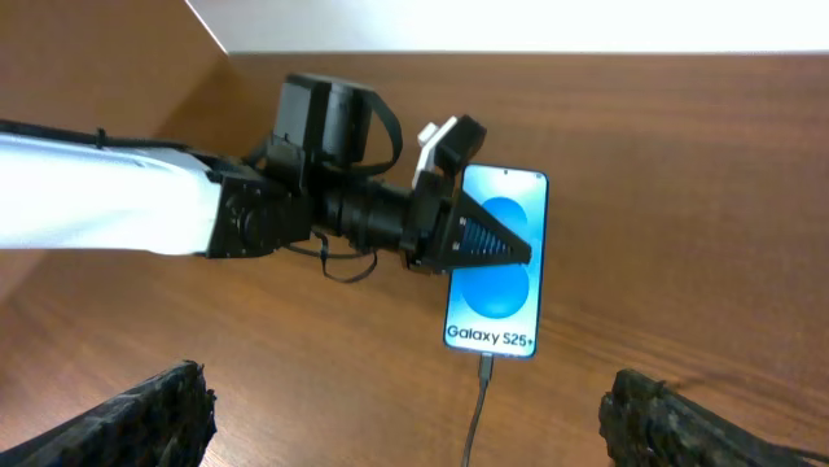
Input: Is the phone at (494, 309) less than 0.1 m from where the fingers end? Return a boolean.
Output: false
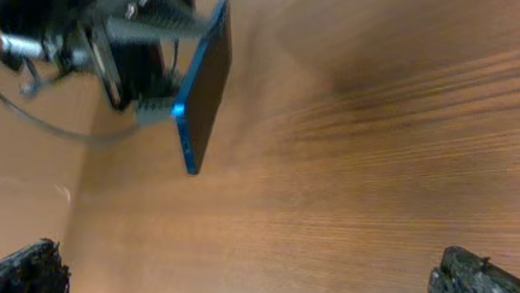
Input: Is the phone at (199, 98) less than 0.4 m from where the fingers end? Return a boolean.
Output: true
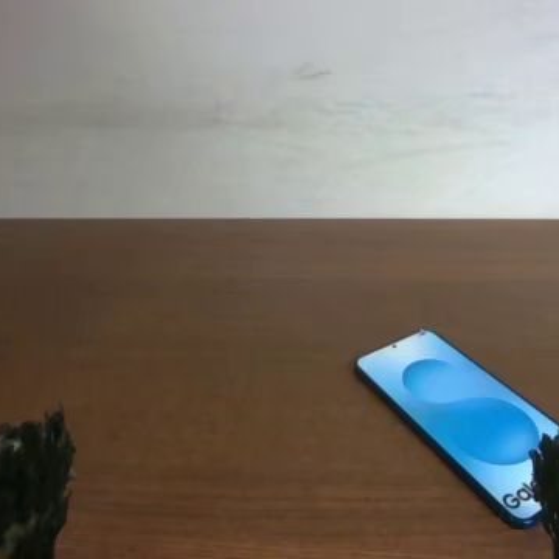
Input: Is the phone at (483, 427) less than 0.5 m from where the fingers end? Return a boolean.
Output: true
